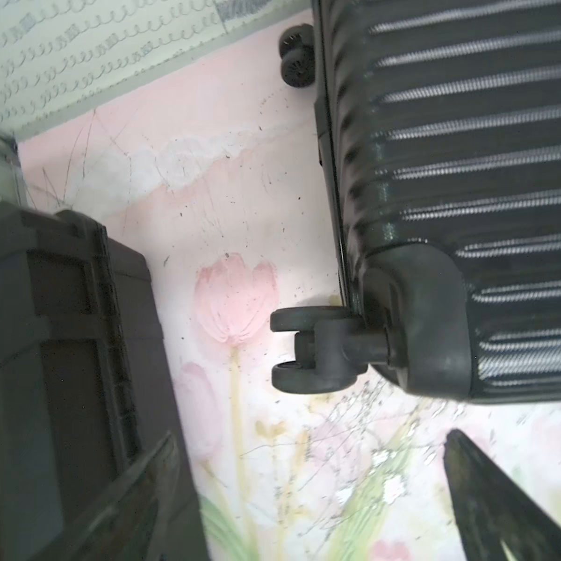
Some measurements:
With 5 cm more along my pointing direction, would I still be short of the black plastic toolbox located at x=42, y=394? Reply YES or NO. YES
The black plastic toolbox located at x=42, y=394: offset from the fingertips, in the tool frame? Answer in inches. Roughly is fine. The fingertips will meet the black plastic toolbox located at x=42, y=394 after a gripper-frame move of 8 in to the left, 3 in down and 4 in forward.
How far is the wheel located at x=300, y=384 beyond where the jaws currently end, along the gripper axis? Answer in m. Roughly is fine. The approach depth from the fingertips to the wheel located at x=300, y=384 is about 0.06 m.
